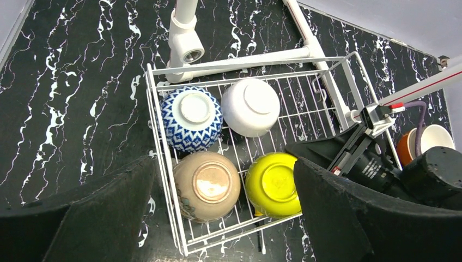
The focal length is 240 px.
the white bowl @ (250, 106) depth (from camera) ... 15.6 inches
the tan bowl @ (206, 174) left/right of gripper ... left
fingertip-to-rack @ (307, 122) distance ... 17.4 inches
forward end effector travel left to the blue-white patterned bowl @ (189, 106) ... 7.1 inches
the white bowl @ (250, 106) side relative to gripper (left/right) ... right
fingertip-to-yellow-green bowl @ (270, 184) lateral offset ... right by 2.8 inches
